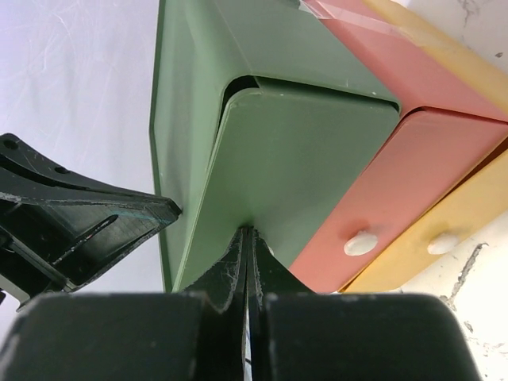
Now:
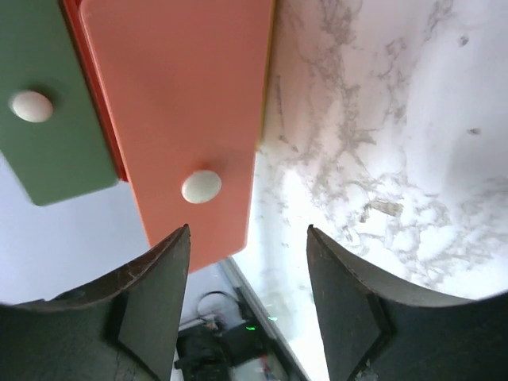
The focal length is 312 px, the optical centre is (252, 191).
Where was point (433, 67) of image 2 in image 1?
out of view
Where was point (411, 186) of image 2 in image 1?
out of view
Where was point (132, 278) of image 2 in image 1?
on the gripper
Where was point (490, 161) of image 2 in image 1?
out of view
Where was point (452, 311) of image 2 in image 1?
on the gripper
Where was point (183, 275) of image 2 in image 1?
on the gripper
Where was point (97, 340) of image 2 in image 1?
on the gripper
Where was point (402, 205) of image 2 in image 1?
out of view
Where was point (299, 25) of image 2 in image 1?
out of view
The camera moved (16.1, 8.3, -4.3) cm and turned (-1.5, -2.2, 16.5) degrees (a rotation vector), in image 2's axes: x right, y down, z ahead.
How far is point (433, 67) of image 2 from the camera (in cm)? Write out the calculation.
Same point in image 1: out of view, so can't triangulate
Depth ≈ 14.1 cm
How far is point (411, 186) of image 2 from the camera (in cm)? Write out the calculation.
Same point in image 1: out of view, so can't triangulate
Depth ≈ 17.0 cm
